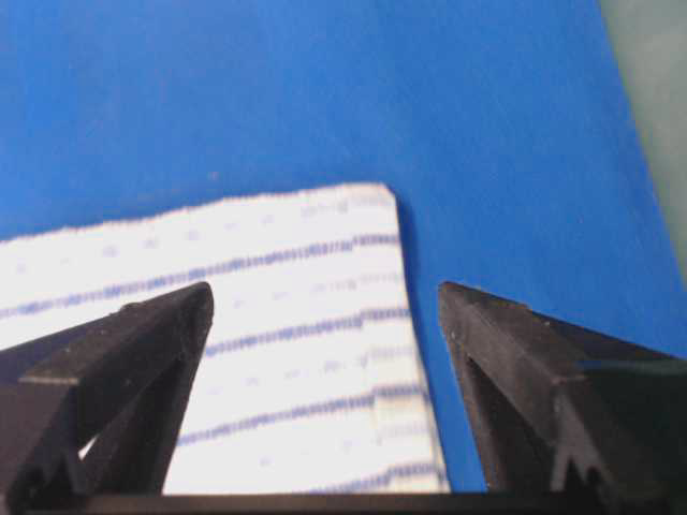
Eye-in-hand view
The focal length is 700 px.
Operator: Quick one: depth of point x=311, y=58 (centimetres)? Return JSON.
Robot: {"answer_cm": 26.7}
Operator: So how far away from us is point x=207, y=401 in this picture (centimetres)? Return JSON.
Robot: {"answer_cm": 23.0}
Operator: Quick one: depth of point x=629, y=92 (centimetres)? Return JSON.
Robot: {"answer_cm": 28.4}
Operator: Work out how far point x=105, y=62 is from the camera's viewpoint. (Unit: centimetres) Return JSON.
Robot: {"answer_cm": 25.5}
